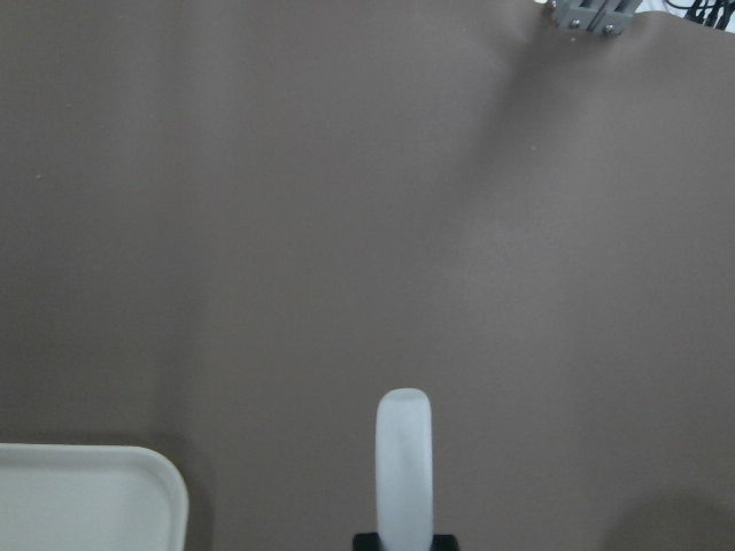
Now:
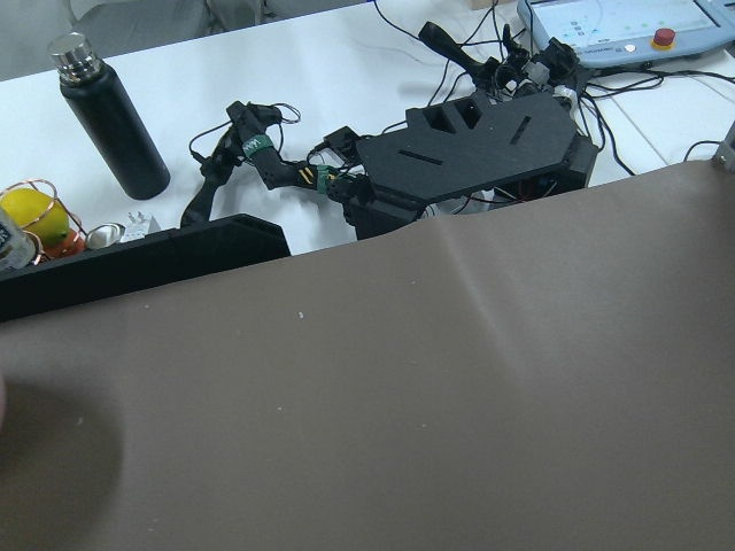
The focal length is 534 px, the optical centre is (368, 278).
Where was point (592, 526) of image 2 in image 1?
[174, 334]
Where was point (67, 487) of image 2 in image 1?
out of view
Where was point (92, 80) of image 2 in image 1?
out of view
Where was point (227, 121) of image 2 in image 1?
out of view
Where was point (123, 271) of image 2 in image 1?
out of view
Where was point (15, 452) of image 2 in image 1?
out of view
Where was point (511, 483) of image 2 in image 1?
[107, 267]
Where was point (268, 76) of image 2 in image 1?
out of view
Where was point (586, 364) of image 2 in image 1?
[269, 170]
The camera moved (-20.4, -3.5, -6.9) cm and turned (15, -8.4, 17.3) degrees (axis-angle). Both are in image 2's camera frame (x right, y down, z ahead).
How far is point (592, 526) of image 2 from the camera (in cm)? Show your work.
Match in image 1: (174, 334)
Lens distortion: small
Without the rotation = (174, 334) rotated by (-15, 8.4, -17.3) degrees = (294, 523)
Disparity in x = 294 - 592 = -298 px
Pixels from centre = 294 - 368 = -74 px
Depth = (focal length · move right - pixels from centre · move ahead) / disparity = (534 · (-20.4) - (-74) · (-6.9)) / (-298) = (-10893.6 - 510.6) / (-298) = -11404.2 / (-298) = 38.3 cm
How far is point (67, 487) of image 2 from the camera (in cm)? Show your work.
Match in image 1: out of view, so can't triangulate
Estimated depth ≈ 43.9 cm
